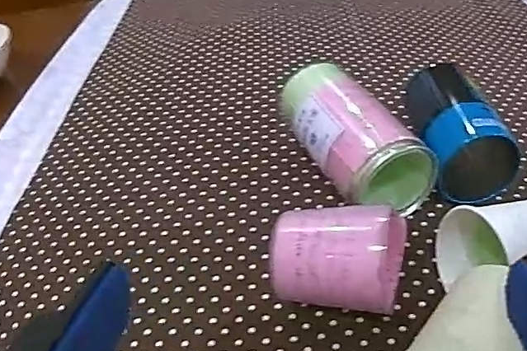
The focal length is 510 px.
1. If y grows downward from the top of the photo, does the pink-and-green can at (357, 140) have a bigger y than the white cup at (522, 239)?
no
2. Shove the pink cup at (336, 255) toward the blue can at (464, 132): does it go right or left in this picture?
right
3. In the image, which direction should the pink cup at (336, 255) be nudged to increase its distance from the white cup at (522, 239), right or left?
left
4. If the robot clears objects from right to left in the image, which does it pick first, the white cup at (522, 239) or the pink-and-green can at (357, 140)?
the white cup
5. If this photo were mirrored side-to-side, on which side of centre would the blue can at (464, 132) be: right or left?
left
